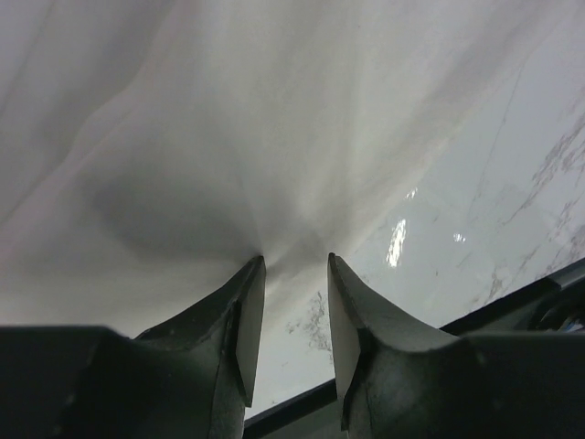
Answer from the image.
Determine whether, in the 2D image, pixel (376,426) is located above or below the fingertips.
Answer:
below
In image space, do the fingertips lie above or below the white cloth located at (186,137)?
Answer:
below
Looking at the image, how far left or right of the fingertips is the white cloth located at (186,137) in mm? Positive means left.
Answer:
32
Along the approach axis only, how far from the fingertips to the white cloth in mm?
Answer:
8
